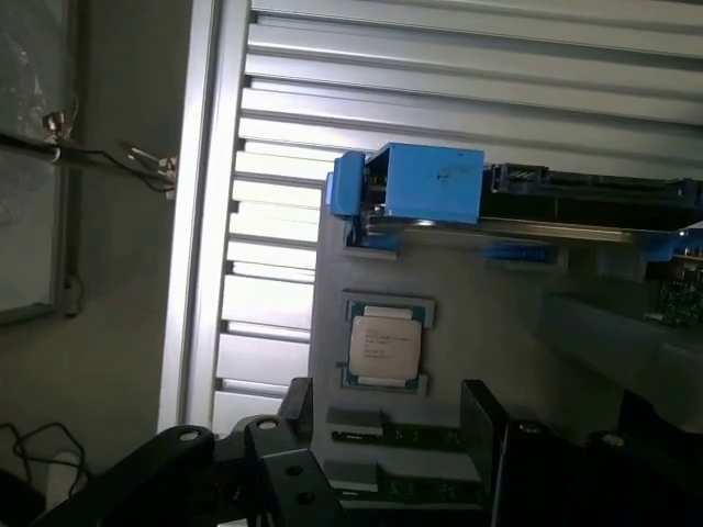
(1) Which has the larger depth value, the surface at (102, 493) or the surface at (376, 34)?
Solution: the surface at (376, 34)
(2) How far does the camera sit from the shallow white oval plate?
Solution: This image doesn't seem to have a shallow white oval plate in it.
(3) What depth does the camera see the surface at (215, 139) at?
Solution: approximately 28.0 cm
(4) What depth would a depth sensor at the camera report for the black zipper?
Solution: This image doesn't seem to have a black zipper in it.
